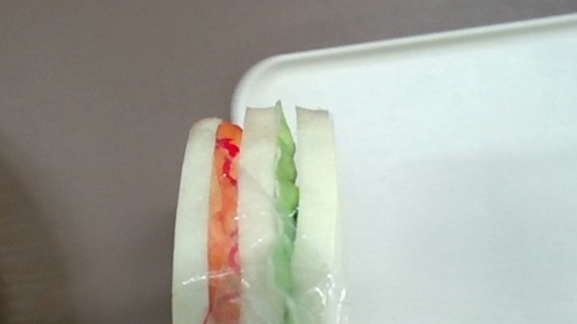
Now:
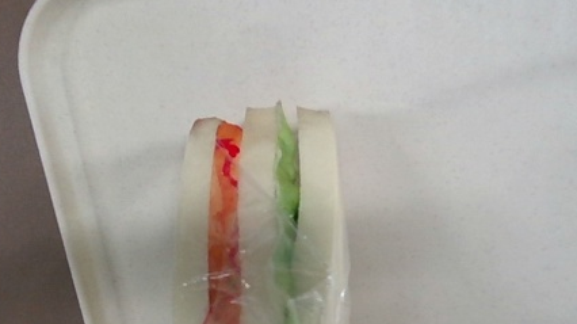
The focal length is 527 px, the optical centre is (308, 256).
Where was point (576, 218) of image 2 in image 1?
[576, 211]
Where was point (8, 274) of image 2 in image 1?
hidden
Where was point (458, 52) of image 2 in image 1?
[505, 110]
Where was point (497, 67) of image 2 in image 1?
[528, 119]
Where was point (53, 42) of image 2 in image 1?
[255, 97]
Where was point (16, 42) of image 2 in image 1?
[227, 96]
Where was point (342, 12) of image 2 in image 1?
[436, 85]
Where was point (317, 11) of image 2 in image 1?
[422, 84]
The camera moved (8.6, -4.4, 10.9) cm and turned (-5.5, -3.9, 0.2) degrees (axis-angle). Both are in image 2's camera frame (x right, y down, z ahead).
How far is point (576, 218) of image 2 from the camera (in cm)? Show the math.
Same point in image 1: (576, 211)
Lens distortion: small
Corrected for the turn = (576, 211) rotated by (5.5, 3.9, -0.2) degrees = (627, 156)
Disparity in y = 156 - 218 = -62 px
Pixels from centre = 156 - 256 = -100 px
Depth = (focal length × move down - pixels from centre × move ahead) / disparity = (527 × (-4.4) - (-100) × 10.9) / (-62) = (-2318.8 - (-1090)) / (-62) = -1228.8 / (-62) = 19.8 cm
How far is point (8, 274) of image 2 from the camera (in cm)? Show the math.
Same point in image 1: hidden, so can't triangulate
Estimated depth ≈ 22.9 cm
